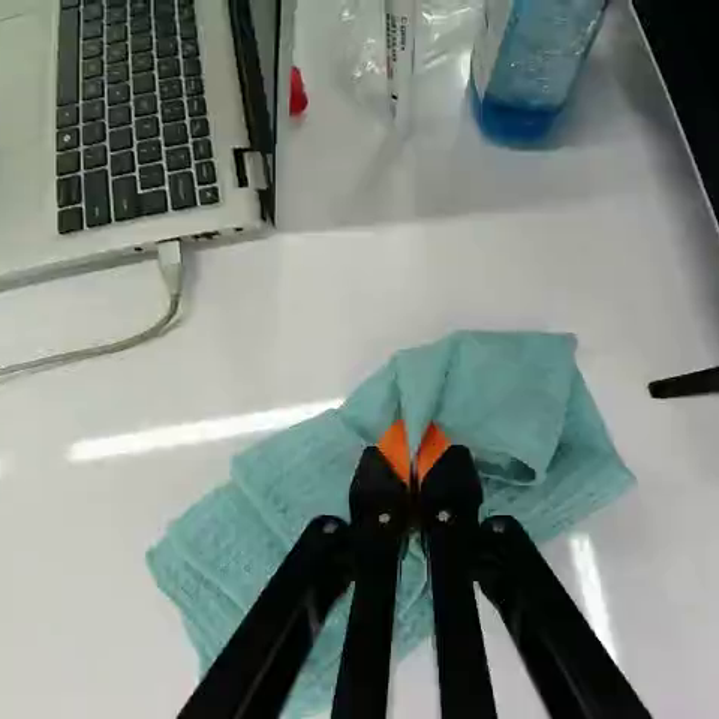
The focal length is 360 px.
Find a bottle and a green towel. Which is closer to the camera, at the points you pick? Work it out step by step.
Bottle: pixel (531, 74), depth ≈ 21.3 cm
Green towel: pixel (268, 489), depth ≈ 18.9 cm
Comparison: 18.9 < 21.3
Closer to the camera: green towel
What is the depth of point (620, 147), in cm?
26.4
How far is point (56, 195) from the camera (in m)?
0.23
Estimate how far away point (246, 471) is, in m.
0.19
